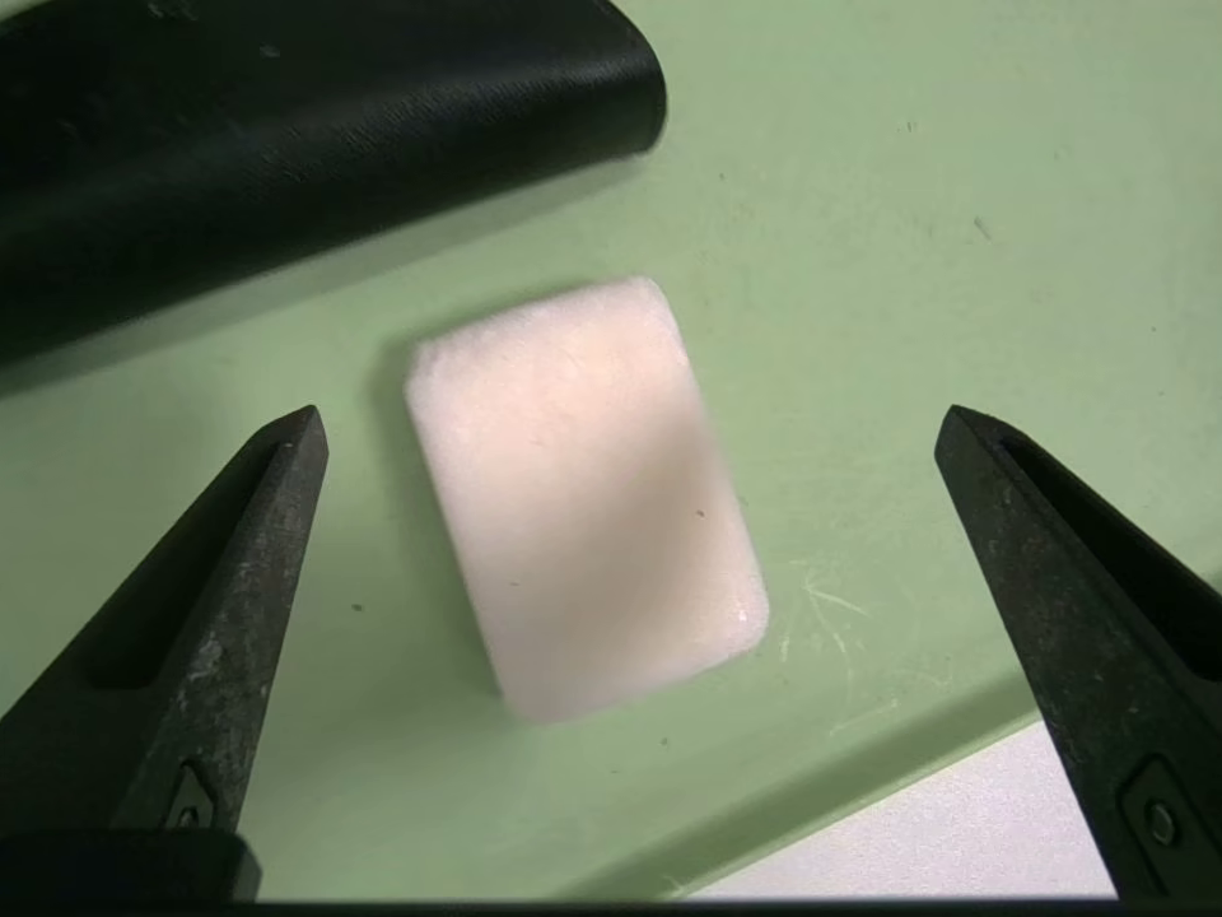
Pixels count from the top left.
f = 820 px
The span of the white soap-like bar at (584, 498) from edge to edge is 5.9 centimeters.
The estimated length of the white soap-like bar at (584, 498) is 8.4 centimeters.
Between the white soap-like bar at (584, 498) and the black folded pouch at (195, 166), the distance is 10.1 centimeters.
